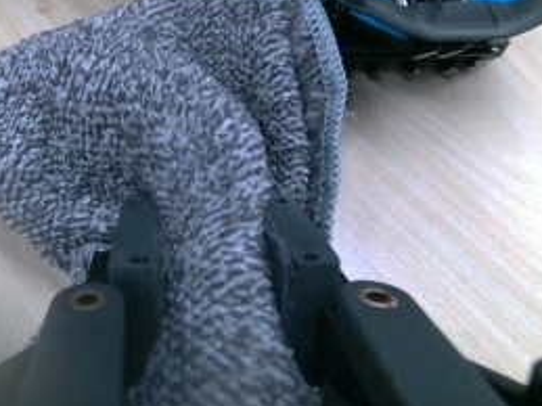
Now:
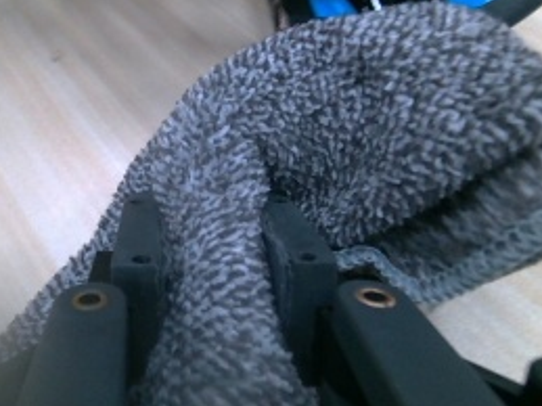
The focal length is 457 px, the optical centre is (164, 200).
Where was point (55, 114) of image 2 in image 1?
hidden
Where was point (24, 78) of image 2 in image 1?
[3, 28]
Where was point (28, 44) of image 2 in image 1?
out of view
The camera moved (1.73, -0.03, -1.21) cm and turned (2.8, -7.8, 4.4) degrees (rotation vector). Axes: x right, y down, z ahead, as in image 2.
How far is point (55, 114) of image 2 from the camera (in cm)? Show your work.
Same point in image 1: hidden, so can't triangulate
Depth ≈ 16.8 cm
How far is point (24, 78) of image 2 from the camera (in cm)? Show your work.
Same point in image 1: (3, 28)
Lens distortion: small
Corrected for the turn = (3, 28) rotated by (-2.8, 7.8, -4.4) degrees = (61, 69)
Parallax in x = 61 − 24 = 37 px
Pixels from centre = 61 − 164 = -103 px
Depth = (focal length × move right − pixels from centre × move ahead) ÷ parallax = (457 × 1.73 − (-103) × (-1.21)) ÷ 37 = (790.61 − 124.63) ÷ 37 = 665.98 ÷ 37 = 18.0 cm
